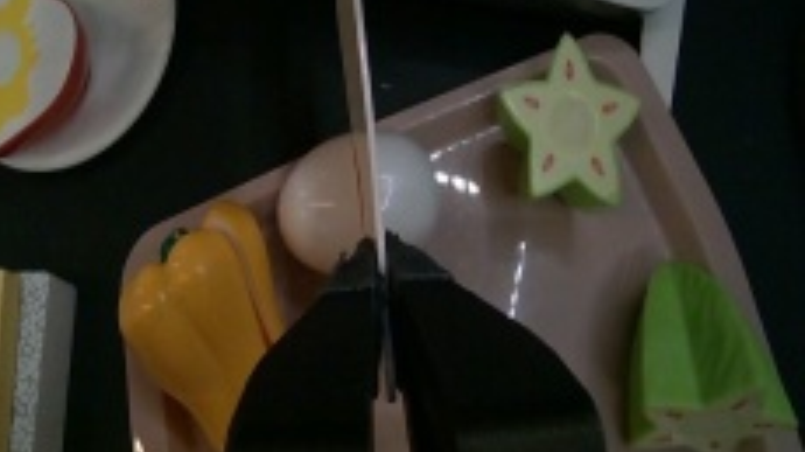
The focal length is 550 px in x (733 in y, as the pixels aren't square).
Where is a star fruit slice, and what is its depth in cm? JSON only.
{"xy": [565, 117], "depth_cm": 21.0}
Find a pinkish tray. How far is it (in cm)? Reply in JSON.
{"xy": [558, 268], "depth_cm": 22.5}
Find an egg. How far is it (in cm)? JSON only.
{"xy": [316, 201], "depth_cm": 19.6}
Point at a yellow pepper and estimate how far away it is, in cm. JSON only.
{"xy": [211, 306], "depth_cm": 17.9}
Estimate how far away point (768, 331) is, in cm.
21.9
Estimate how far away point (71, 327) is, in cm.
22.3
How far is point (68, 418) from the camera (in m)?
0.22
